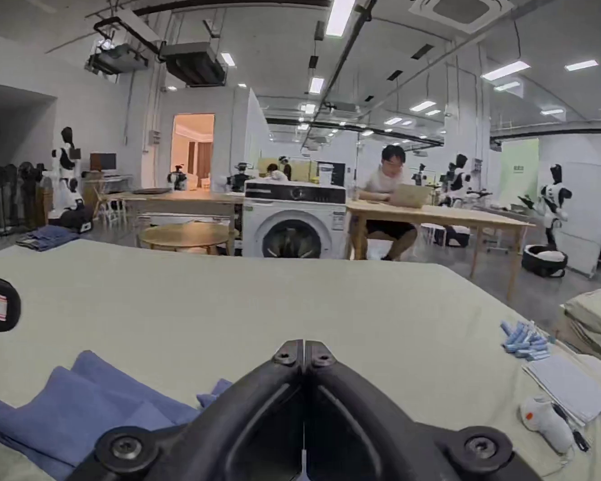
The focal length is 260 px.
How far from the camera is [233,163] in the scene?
5.963m

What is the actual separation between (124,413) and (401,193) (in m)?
1.831

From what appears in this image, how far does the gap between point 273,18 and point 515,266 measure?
720.5cm

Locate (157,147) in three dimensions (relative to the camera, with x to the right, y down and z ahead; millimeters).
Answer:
(-3617, -2318, 5568)

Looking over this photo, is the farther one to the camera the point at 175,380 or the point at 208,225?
the point at 208,225

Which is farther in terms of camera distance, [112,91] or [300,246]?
[112,91]

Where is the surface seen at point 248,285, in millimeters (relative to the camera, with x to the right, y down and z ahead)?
(-152, 132, 731)

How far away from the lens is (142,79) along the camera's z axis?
452.7 centimetres

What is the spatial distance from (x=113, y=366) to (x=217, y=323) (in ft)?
0.779

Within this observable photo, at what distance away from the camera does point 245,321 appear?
1.777 feet

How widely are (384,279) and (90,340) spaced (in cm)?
83.8

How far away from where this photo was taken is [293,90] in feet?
25.647

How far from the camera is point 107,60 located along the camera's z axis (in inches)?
135.25

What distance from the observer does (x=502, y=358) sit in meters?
0.397

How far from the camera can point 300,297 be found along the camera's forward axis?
68.0cm

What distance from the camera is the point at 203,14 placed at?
14.606ft

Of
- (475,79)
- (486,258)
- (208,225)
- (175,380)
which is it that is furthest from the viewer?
(475,79)

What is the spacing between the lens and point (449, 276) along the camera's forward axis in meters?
0.901

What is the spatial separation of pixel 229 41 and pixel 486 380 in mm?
8720

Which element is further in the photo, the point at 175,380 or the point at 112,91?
the point at 112,91

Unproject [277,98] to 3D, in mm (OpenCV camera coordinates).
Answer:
(-809, -4809, 7841)

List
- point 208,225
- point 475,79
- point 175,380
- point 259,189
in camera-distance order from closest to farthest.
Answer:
1. point 175,380
2. point 259,189
3. point 208,225
4. point 475,79

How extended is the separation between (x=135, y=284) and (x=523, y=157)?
5.516 metres
